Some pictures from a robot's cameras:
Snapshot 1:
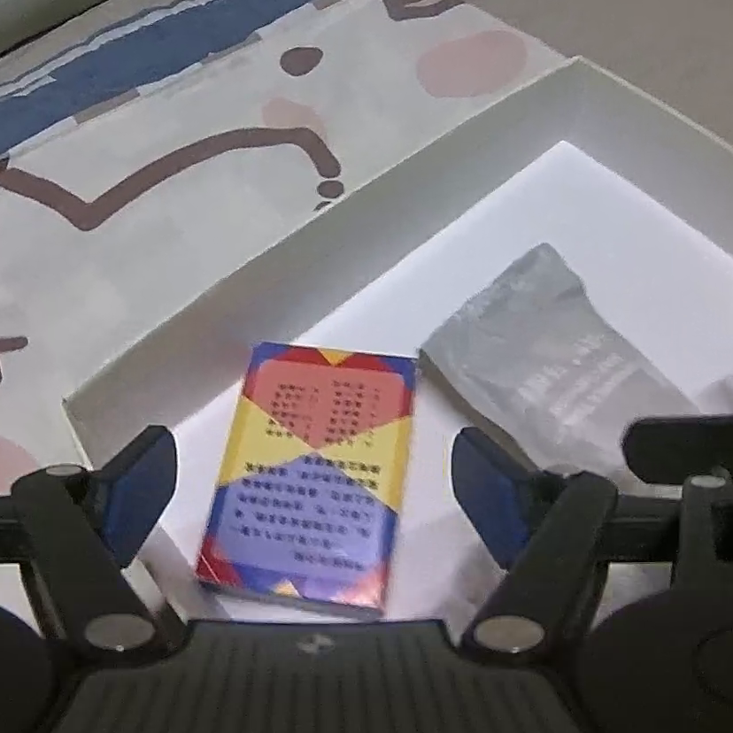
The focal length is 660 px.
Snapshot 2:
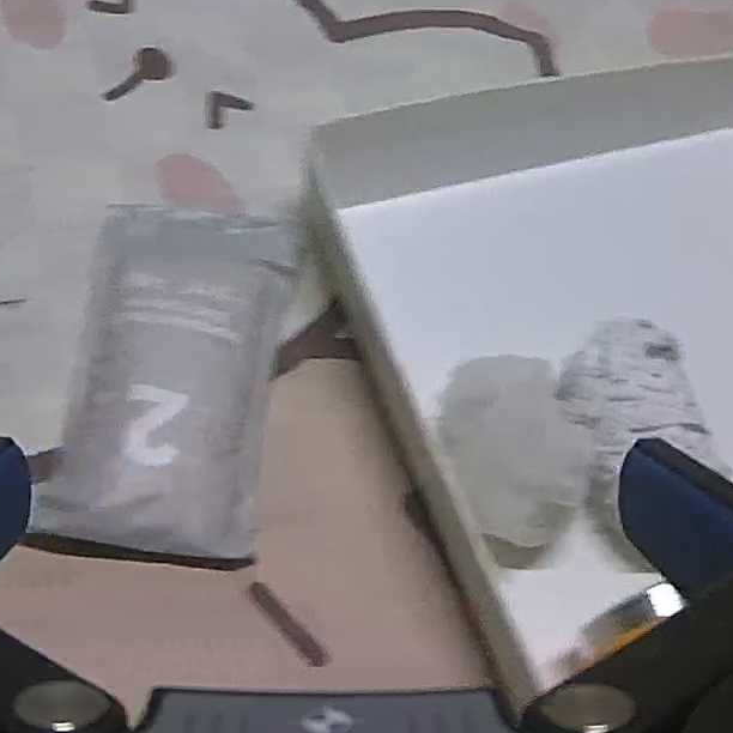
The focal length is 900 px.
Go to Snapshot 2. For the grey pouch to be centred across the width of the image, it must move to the right.
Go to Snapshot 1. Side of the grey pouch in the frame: right.
